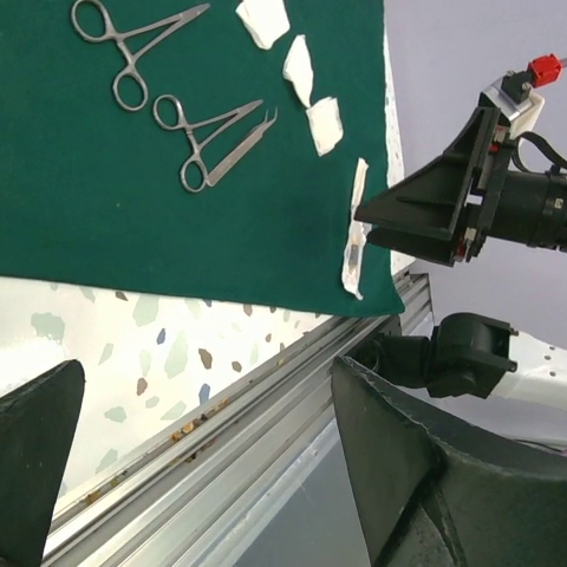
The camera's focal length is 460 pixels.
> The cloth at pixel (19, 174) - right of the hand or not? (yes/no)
No
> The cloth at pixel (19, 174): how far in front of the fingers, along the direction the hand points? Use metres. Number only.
0.12
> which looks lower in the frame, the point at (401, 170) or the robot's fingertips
The robot's fingertips
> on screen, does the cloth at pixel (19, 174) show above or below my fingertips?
Above
